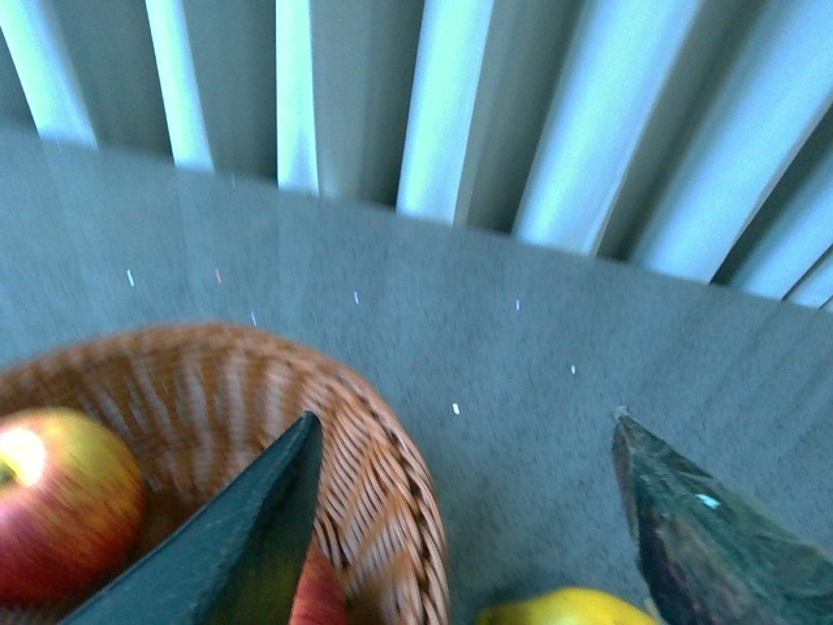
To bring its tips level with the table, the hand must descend 19.7 cm.
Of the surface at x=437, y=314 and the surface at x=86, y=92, the surface at x=437, y=314 is lower.
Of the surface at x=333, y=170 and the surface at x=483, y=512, the surface at x=483, y=512 is lower.
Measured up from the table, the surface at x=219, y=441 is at 2.3 cm.
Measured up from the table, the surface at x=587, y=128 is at 13.6 cm.
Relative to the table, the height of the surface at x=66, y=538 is 7.4 cm.
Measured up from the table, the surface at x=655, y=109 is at 16.8 cm.
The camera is 27.7 cm above the table.
